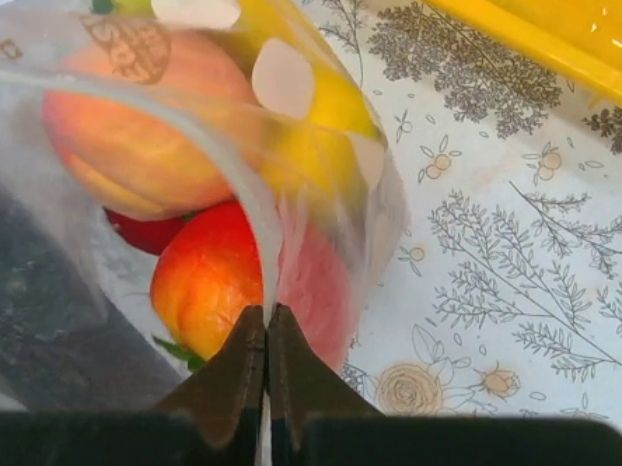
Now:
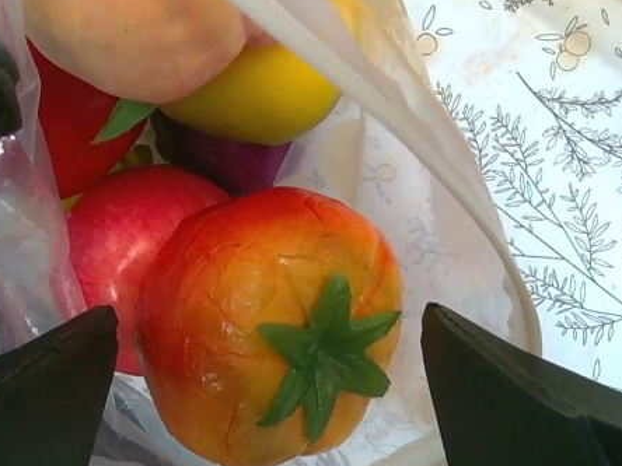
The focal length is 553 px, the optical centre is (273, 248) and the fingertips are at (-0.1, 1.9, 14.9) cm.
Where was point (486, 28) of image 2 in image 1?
[485, 150]
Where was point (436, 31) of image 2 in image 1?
[449, 153]
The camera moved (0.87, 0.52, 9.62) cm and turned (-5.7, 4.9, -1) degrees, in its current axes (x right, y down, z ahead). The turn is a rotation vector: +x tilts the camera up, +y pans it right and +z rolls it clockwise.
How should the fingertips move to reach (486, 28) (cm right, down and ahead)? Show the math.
Match in image 1: (485, 150)
Lens distortion: small
Corrected for the turn = (485, 150) rotated by (5.7, -4.9, 1) degrees = (438, 99)
Disparity in y = 99 − 28 = 71 px
Pixels from centre = 99 − 248 = -149 px
Depth = (focal length × move down − pixels from centre × move ahead) / disparity = (553 × 0.52 − (-149) × 9.62) / 71 = (287.56 − (-1433.38)) / 71 = 1720.94 / 71 = 24.2 cm
Right of the camera = (x − centre x) × depth / focal length = (486 − 273) × 24.2 / 553 = 9.3 cm
Down from the camera = (y − centre y) × depth / focal length = (28 − 248) × 24.2 / 553 = -9.6 cm
Offset = (right, down, depth) − fingertips = (9.3, -9.6, 24.2) − (-0.1, 1.9, 14.9) = (9.4, -11.5, 9.3) cm
Is that point where the fingertips would close? no
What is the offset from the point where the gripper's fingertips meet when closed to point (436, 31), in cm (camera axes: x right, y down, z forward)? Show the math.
Match in image 1: (449, 153)
Lens distortion: small
Corrected for the turn = (449, 153) rotated by (5.7, -4.9, 1) degrees = (403, 101)
Disparity in y = 101 − 31 = 70 px
Pixels from centre = 101 − 248 = -147 px
Depth = (focal length × move down − pixels from centre × move ahead) / disparity = (553 × 0.52 − (-147) × 9.62) / 70 = (287.56 − (-1414.14)) / 70 = 1701.7 / 70 = 24.3 cm
Right of the camera = (x − centre x) × depth / focal length = (436 − 273) × 24.3 / 553 = 7.2 cm
Down from the camera = (y − centre y) × depth / focal length = (31 − 248) × 24.3 / 553 = -9.5 cm
Offset = (right, down, depth) − fingertips = (7.2, -9.5, 24.3) − (-0.1, 1.9, 14.9) = (7.3, -11.4, 9.4) cm
Is that point where the fingertips would close? no
